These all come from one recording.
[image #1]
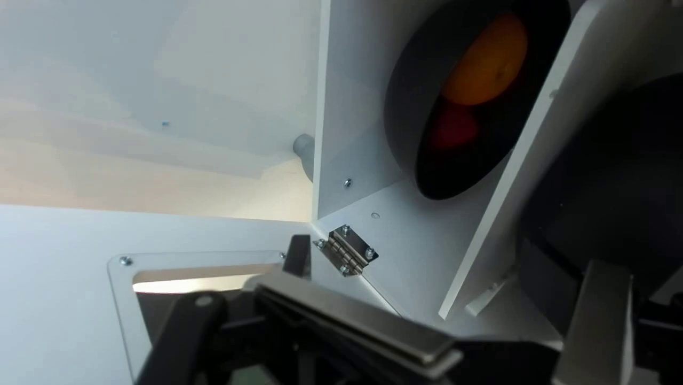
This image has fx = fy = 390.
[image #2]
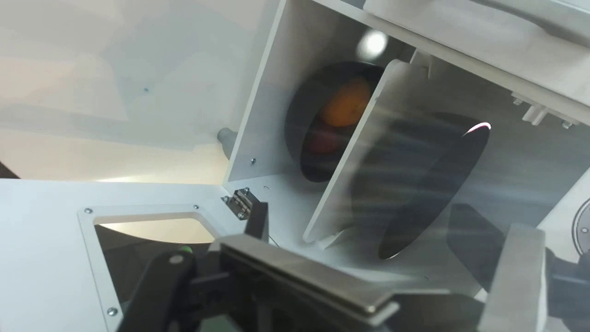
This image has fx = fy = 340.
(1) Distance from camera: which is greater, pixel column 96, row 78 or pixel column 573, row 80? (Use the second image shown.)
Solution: pixel column 96, row 78
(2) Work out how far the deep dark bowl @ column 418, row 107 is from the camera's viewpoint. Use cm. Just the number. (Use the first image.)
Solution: 24.8
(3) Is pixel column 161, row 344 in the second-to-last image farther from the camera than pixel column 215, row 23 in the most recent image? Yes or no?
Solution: no
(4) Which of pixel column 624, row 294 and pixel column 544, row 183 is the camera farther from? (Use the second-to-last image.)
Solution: pixel column 544, row 183
